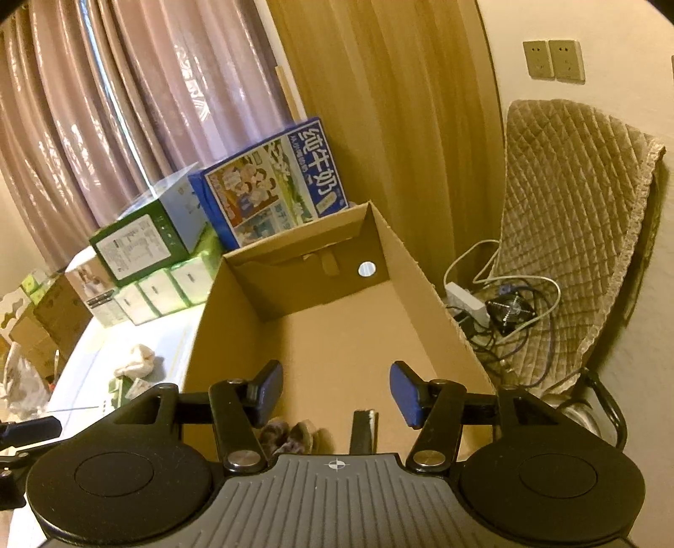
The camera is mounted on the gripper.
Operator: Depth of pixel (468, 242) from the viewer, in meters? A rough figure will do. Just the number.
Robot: 0.88
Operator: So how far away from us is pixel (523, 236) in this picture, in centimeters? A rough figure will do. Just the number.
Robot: 67
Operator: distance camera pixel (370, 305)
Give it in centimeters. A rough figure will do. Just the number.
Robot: 44
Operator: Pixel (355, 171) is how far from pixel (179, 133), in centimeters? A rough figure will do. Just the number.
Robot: 106
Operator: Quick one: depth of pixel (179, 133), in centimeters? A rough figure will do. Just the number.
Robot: 124
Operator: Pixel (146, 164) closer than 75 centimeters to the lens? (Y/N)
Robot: N
